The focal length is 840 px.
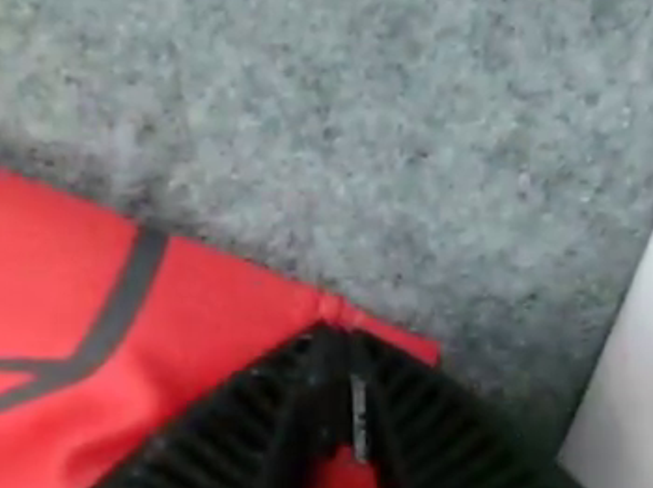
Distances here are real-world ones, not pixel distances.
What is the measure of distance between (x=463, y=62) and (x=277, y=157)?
28 mm

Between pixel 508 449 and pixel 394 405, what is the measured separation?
1.6 centimetres

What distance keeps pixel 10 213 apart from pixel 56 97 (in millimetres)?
16

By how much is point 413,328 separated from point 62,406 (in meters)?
0.049

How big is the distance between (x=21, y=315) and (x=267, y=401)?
1.38 inches

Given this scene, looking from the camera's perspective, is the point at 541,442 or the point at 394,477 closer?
the point at 394,477

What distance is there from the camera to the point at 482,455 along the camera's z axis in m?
0.098

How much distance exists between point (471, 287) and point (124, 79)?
0.055 m

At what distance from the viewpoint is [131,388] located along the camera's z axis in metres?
0.118

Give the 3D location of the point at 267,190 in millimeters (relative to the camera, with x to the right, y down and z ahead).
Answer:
(-8, -7, 116)

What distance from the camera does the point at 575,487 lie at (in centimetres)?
9.2

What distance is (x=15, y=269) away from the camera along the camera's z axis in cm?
11.5

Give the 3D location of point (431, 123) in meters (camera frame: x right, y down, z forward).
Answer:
(0.014, -0.016, 0.112)

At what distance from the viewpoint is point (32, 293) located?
0.116 m

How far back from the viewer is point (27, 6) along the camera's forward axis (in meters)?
0.109

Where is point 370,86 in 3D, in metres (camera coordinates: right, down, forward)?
(0.006, -0.021, 0.110)

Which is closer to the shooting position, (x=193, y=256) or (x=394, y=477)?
(x=394, y=477)

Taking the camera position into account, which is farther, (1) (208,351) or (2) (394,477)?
(1) (208,351)

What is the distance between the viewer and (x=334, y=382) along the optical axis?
0.117 metres

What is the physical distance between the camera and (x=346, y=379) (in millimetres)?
119

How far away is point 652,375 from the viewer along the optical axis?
0.344 ft
